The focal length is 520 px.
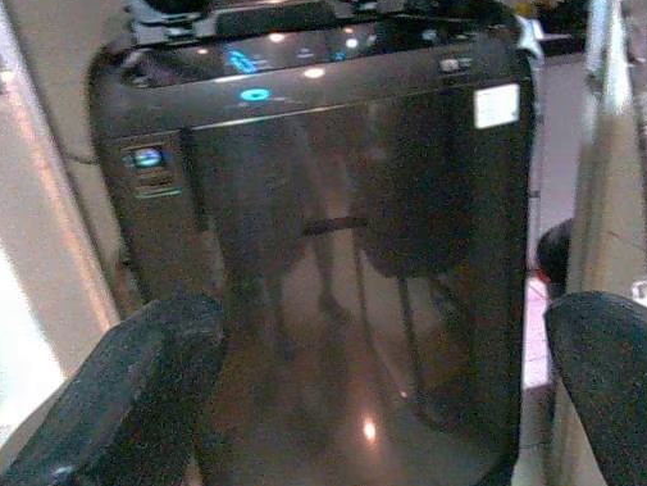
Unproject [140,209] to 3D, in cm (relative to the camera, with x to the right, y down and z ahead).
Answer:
(-19.7, -3.6, 57.1)

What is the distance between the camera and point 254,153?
55.7cm

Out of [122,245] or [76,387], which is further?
[122,245]

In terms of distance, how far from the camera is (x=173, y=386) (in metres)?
0.08

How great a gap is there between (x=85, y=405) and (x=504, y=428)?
88.0 centimetres

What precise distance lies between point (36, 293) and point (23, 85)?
19.1 cm

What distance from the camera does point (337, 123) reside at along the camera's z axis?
1.830 feet

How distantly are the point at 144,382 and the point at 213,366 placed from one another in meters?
0.03

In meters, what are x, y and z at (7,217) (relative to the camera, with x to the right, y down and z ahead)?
(-0.254, -0.020, 0.430)

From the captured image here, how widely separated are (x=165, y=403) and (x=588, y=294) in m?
0.07

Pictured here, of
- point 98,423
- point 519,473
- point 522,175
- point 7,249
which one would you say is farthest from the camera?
point 519,473

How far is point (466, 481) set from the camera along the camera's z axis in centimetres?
86.0

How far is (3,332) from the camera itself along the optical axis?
434 mm

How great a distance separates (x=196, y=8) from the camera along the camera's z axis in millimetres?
774

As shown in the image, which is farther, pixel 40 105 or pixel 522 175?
pixel 522 175

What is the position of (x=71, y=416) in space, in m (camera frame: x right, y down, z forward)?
(-0.031, 0.021, 0.064)

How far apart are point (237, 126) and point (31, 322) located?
10.34 inches

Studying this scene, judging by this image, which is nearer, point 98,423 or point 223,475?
point 98,423

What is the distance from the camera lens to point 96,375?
7.0 centimetres

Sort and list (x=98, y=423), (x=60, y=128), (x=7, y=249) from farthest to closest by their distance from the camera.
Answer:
(x=60, y=128) > (x=7, y=249) > (x=98, y=423)

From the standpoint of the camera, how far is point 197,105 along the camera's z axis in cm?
53.3

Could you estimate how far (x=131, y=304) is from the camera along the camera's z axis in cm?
61.2

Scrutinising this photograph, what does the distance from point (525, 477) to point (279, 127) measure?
29.77 inches
